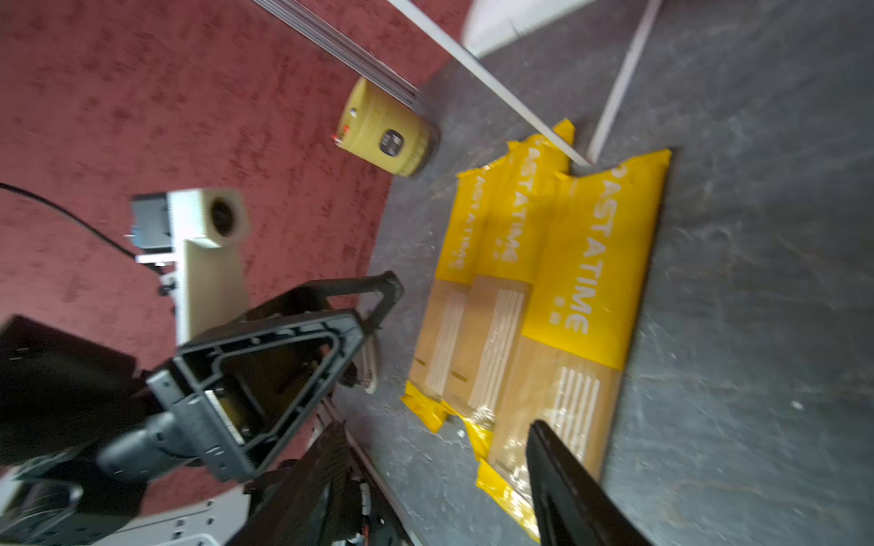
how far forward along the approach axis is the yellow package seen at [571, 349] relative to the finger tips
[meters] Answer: 0.12m
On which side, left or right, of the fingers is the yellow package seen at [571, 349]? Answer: right
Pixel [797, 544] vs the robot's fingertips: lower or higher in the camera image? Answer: lower
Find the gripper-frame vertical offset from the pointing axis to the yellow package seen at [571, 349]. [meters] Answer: down: 0.07m
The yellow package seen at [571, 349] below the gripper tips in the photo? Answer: no
